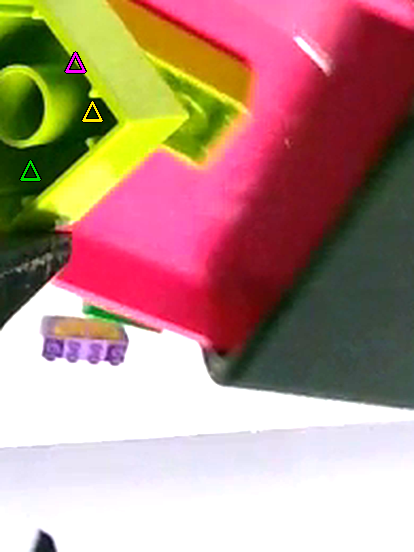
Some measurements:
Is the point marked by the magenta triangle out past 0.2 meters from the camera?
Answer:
Nope
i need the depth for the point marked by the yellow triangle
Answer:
0.137 meters
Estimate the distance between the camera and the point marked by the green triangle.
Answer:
0.142 meters
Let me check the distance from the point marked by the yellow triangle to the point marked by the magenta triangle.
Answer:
0.009 meters
